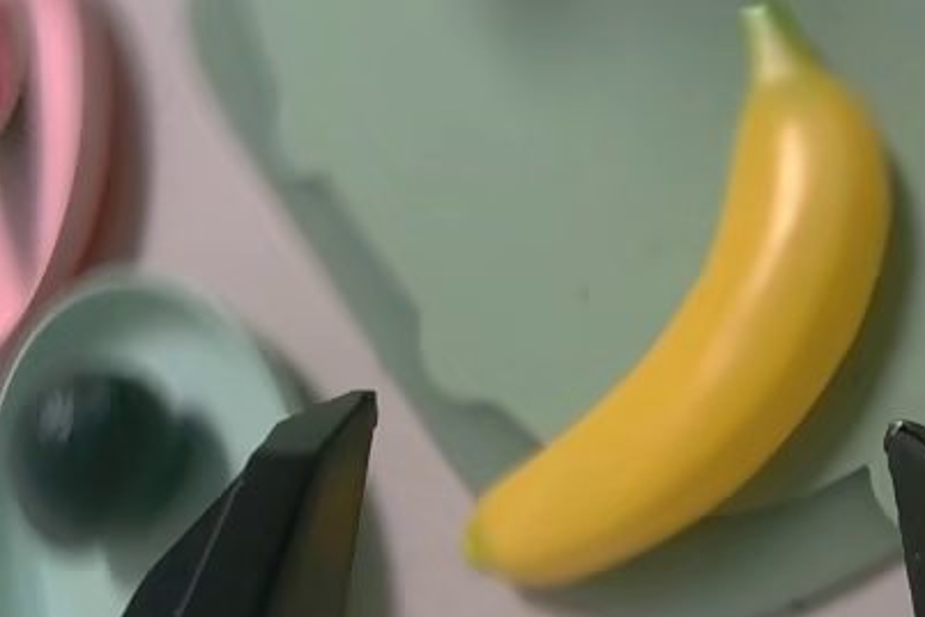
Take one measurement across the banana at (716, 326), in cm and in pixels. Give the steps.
Physical size ≈ 12.2 cm
Edge pixels: (582, 577), (844, 88)
Apparent size = √((844 − 582)² + (577 − 88)²) = 555 px
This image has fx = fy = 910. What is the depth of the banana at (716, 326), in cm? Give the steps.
Depth = focal length × physical size ÷ apparent size = 910 × 12.2 ÷ 555 = 20.0 cm
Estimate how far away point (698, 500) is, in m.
0.193
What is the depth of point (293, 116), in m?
0.304
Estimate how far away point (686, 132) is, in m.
0.225
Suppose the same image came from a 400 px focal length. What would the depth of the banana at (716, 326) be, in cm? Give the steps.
Depth = focal length × physical size ÷ apparent size = 400 × 12.2 ÷ 555 = 8.8 cm
